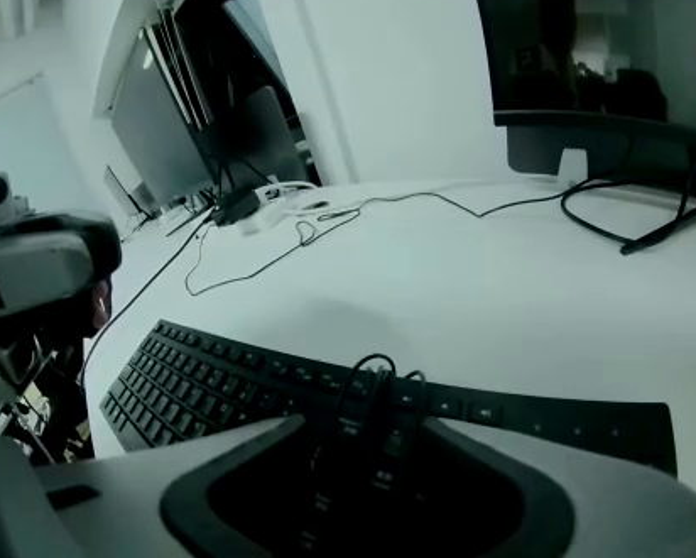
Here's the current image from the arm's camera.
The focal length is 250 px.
The camera sees the smooth white tabletop at 580,300 at a depth of 15.5 cm.
Comparing how far the spot at pixel 304,335 and the spot at pixel 222,261 are from the camera, the farther is the spot at pixel 222,261.
The z-distance from the camera to the spot at pixel 456,163 is 46.3 cm.
